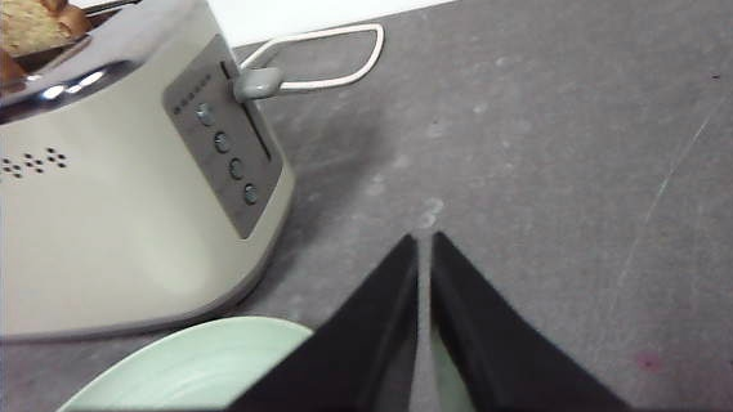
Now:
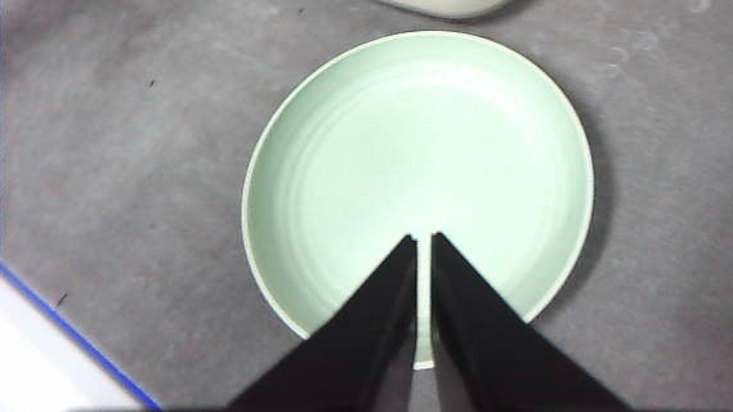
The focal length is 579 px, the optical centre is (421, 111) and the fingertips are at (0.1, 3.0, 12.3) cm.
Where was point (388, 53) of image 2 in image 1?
[128, 378]
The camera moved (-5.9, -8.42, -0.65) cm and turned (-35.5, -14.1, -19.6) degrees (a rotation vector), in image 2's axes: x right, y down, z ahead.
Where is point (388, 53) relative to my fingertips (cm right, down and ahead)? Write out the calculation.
Same point in image 1: (128, 378)
Lens distortion: small
Without the rotation = (128, 378) rotated by (35.5, 14.1, 19.6) degrees = (294, -77)
Parallax in y = -77 - 53 = -130 px
Pixels from centre = -77 - 111 = -188 px
Depth = (focal length · move down - pixels from centre · move ahead) / parallax = (579 · (-8.42) - (-188) · (-0.65)) / (-130) = (-4875.18 - 122.2) / (-130) = -4997.38 / (-130) = 38.4 cm
Right of the camera = (x - centre x) · depth / focal length = (388 - 421) · 38.4 / 579 = -2.2 cm
Down from the camera = (y - centre y) · depth / focal length = (53 - 111) · 38.4 / 579 = -3.8 cm
From the fingertips = (right, down, depth) - fingertips = (-2.2, -3.8, 38.4) - (0.1, 3.0, 12.3) = (-2.3, -6.8, 26.1) cm
Would closing now pinch that exact spot? no
